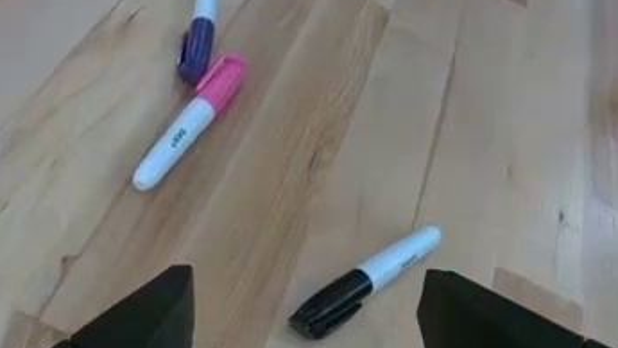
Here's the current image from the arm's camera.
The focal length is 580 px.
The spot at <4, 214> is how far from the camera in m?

Approximately 0.203 meters.

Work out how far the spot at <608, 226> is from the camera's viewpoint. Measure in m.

Approximately 0.320 meters.

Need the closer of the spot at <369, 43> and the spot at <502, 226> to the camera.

The spot at <502, 226>.

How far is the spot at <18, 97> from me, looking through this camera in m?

Approximately 0.234 meters.

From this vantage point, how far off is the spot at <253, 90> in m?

Approximately 0.284 meters.

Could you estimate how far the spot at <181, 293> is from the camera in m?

Approximately 0.091 meters.

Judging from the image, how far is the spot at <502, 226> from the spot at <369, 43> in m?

Approximately 0.125 meters.

